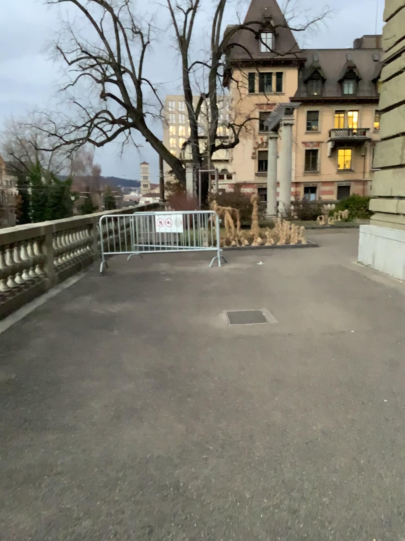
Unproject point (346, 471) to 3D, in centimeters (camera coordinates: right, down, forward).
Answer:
(76, 108, 235)

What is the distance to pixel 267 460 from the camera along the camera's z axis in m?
2.47

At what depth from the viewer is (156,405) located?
320 centimetres

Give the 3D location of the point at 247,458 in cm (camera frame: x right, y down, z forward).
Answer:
(25, 108, 250)

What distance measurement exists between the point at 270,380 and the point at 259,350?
70cm

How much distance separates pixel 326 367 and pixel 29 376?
2.53 m

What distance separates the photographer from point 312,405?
3082 millimetres

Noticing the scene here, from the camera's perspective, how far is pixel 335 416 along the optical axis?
2922 mm

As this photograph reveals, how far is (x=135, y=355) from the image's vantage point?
4.28 metres

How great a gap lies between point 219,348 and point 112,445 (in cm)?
184

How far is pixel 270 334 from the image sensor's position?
472 cm

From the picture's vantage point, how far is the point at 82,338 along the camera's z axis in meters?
4.84

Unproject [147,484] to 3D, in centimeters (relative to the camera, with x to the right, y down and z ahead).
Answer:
(-28, 114, 233)

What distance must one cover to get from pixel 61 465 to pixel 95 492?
355 mm

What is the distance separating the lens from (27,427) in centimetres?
298

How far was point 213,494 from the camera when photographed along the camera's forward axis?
7.29ft
